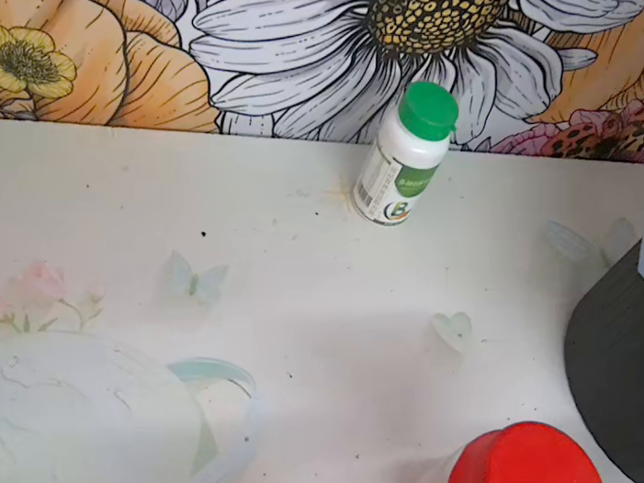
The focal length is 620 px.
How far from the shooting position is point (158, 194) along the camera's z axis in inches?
17.90

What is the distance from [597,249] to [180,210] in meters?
0.370

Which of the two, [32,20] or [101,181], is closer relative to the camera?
[32,20]

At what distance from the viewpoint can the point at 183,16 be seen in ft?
1.399

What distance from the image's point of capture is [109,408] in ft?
1.193

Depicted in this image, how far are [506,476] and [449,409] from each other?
16.0cm

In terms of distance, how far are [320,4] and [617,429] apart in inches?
13.57

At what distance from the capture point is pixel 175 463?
356mm

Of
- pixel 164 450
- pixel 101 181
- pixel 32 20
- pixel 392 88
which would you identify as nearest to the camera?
pixel 164 450

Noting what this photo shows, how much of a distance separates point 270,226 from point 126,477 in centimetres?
19.6

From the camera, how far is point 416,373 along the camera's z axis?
1.424ft

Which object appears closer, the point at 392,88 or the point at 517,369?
the point at 517,369

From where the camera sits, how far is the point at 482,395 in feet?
1.439

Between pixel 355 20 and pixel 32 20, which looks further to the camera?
pixel 355 20

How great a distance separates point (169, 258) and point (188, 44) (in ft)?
0.453

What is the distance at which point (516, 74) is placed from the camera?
52.6 centimetres

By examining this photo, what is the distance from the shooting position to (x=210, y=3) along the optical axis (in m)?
0.424

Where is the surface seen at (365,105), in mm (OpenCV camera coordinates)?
(37, -103, 523)

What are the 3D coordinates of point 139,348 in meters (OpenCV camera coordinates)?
(-0.114, 0.064, 0.389)

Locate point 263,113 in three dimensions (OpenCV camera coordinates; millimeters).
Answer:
(-46, -93, 508)

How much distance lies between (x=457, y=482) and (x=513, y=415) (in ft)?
0.572

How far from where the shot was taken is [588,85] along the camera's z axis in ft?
1.814

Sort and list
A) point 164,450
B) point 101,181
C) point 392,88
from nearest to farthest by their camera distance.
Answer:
point 164,450 < point 101,181 < point 392,88
